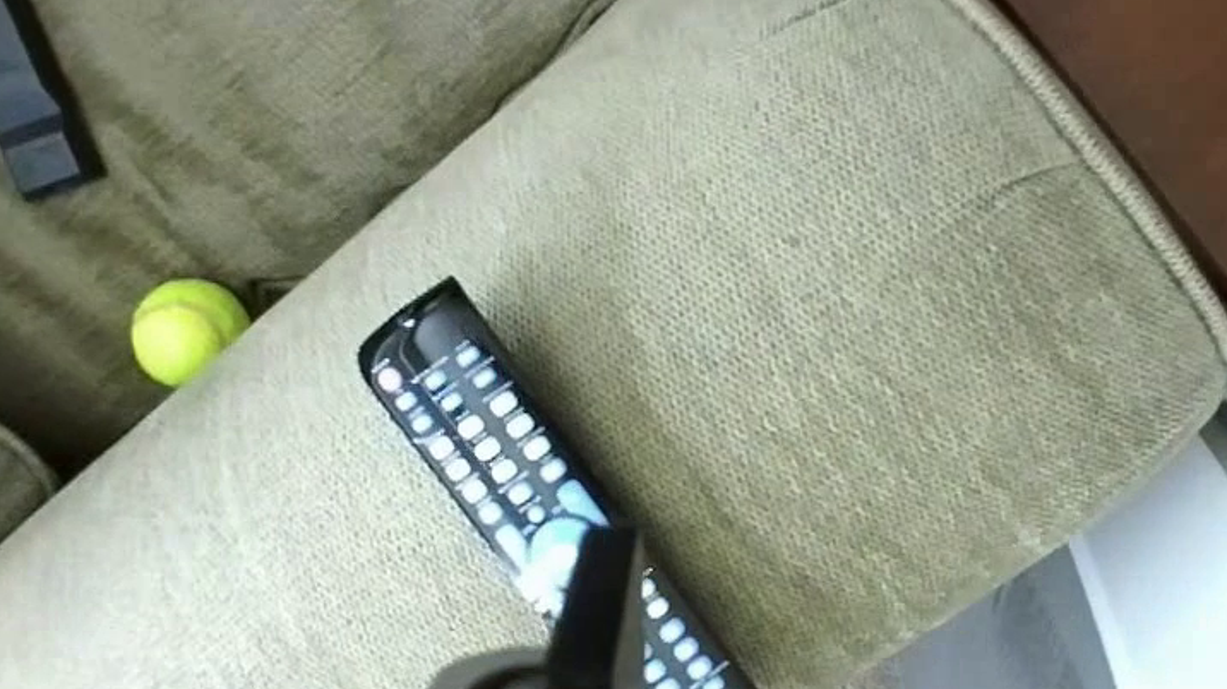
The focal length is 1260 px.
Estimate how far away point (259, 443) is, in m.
0.506
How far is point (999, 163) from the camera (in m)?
0.438
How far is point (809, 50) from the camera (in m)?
0.462
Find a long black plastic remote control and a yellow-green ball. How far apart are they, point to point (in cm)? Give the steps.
Long black plastic remote control: pixel (439, 374), depth ~ 42.6 cm
Yellow-green ball: pixel (187, 323), depth ~ 67.2 cm
Difference across the image ~ 19.8 cm
Depth difference = 67.2 - 42.6 = 24.6 cm
Straight-line distance = sqrt(difference across the image**2 + depth difference**2) = sqrt(19.8**2 + 24.6**2) = 31.6 cm
